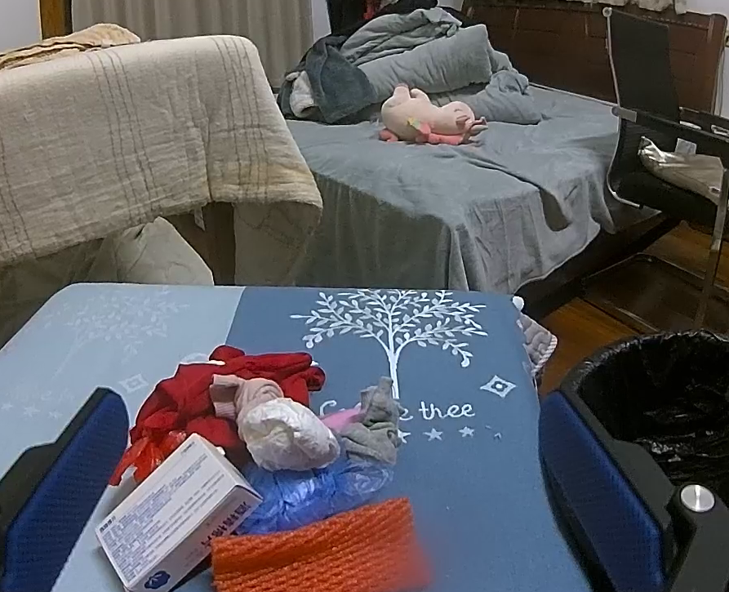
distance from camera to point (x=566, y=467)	0.1 metres
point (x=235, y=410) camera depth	0.3 metres
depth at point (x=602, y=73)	2.4 metres
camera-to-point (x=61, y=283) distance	1.6 metres
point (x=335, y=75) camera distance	1.8 metres
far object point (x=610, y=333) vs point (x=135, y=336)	point (x=610, y=333)
